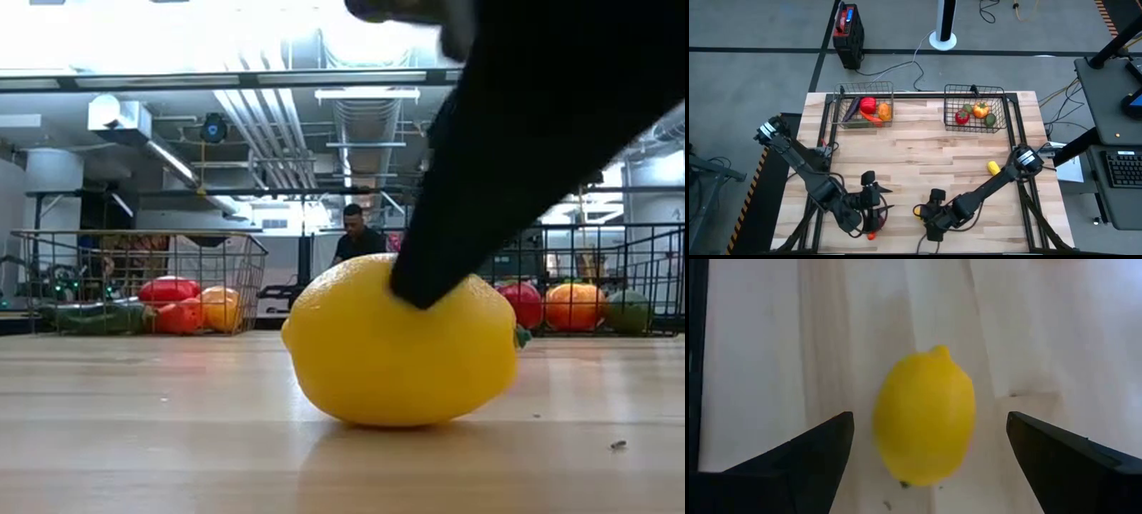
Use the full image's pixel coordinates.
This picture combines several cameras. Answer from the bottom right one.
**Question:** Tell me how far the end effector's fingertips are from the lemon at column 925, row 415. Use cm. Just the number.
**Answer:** 1.4

